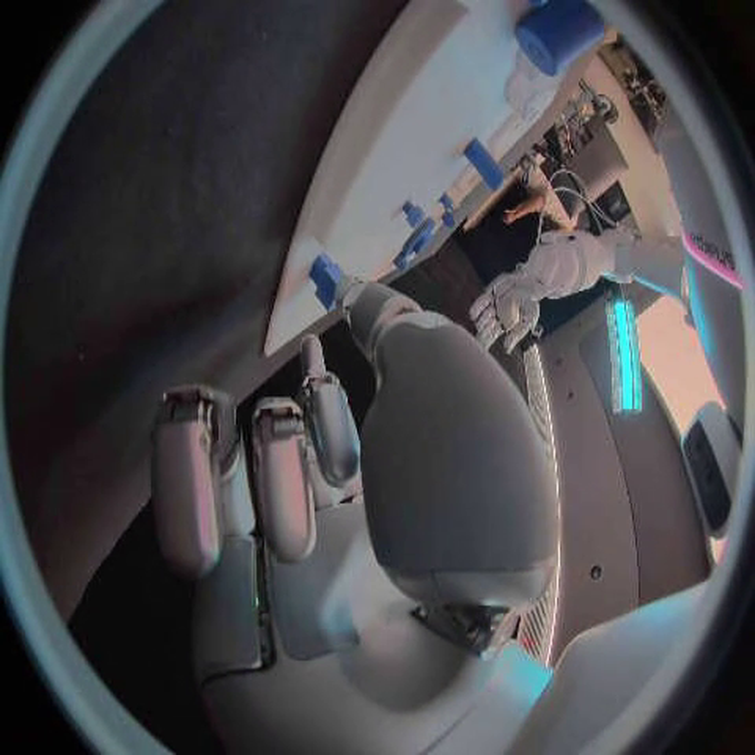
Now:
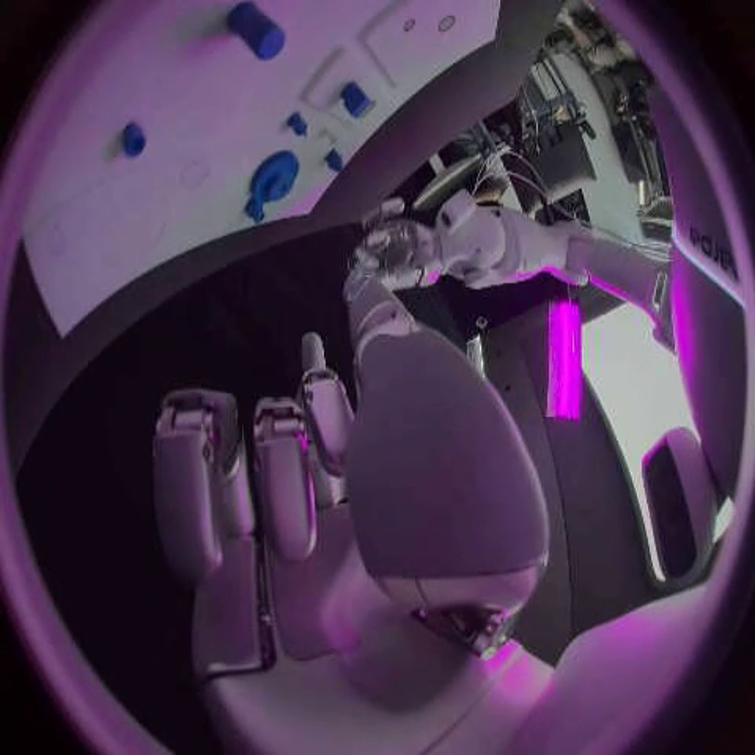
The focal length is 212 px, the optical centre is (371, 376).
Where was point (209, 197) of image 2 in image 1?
[383, 257]
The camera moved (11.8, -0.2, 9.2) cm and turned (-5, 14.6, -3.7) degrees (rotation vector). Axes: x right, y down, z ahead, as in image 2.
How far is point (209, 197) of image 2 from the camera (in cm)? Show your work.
Same point in image 1: (383, 257)
Lens distortion: too large to triangulate
Depth by eye: about 14.0 cm
